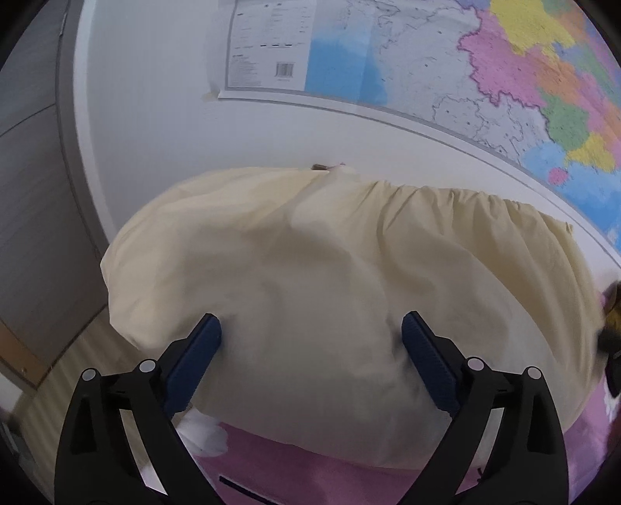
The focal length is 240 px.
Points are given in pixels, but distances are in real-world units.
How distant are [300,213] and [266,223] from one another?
0.074 feet

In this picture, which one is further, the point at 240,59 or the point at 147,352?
the point at 240,59

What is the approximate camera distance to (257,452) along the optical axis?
0.361 feet

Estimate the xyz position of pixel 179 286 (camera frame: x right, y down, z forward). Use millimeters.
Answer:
(-74, 20, 120)

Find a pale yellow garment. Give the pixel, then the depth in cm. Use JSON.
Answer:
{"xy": [330, 295], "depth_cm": 11.1}

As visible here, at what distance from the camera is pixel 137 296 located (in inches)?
4.29

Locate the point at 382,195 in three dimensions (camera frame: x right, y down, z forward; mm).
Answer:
(56, -44, 181)

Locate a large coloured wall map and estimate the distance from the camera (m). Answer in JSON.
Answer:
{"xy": [465, 78], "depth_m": 0.170}

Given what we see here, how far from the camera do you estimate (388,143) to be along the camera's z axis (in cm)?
25.6

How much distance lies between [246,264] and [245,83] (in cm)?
28.1

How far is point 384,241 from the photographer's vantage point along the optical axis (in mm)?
149

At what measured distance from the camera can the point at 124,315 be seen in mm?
100

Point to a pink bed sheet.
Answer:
(295,478)

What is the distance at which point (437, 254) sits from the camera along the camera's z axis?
0.420ft

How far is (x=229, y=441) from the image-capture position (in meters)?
0.11

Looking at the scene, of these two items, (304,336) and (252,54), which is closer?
(304,336)

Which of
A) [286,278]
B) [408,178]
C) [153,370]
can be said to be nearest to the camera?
[153,370]

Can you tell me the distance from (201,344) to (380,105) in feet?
0.93

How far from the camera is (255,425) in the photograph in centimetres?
8.4

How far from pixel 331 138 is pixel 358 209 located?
0.511 ft
